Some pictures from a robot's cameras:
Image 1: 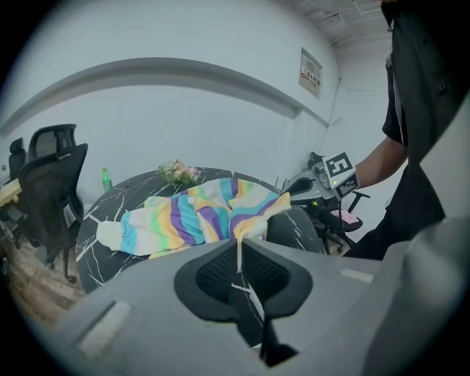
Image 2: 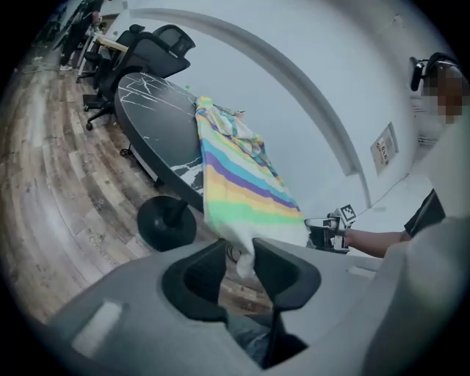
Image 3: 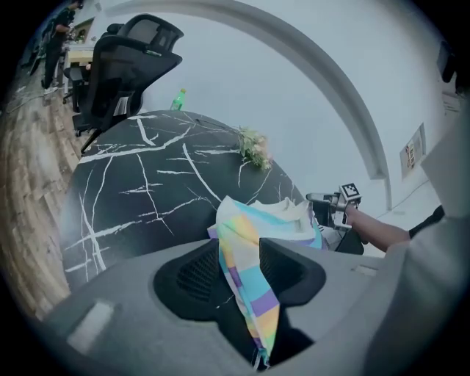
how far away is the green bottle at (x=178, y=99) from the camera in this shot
Depth: 0.504 metres.
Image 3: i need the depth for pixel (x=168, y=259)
0.061 metres, roughly.
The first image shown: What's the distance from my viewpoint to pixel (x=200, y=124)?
Pixel (x=200, y=124) sits about 0.842 metres away.
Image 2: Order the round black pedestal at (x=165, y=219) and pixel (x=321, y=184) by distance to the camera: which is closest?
The round black pedestal at (x=165, y=219), I think.
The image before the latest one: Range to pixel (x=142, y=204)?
I'd estimate 0.628 metres.
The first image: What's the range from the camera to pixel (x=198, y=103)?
Estimated at 0.762 metres.
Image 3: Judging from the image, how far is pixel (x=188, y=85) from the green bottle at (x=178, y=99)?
It's about 0.404 metres.
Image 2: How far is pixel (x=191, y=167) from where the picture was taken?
That's 0.095 metres.
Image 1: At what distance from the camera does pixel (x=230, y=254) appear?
Somewhere near 0.089 metres.
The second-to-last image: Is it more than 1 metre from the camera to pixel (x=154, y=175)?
nope
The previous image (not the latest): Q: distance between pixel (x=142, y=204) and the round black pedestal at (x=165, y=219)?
It's about 0.212 metres.
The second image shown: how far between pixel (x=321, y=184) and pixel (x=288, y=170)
Straight line: 0.465 metres.
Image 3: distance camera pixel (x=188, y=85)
It's 0.704 metres away.
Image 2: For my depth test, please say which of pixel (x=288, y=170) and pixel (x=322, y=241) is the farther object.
I'd go with pixel (x=288, y=170).
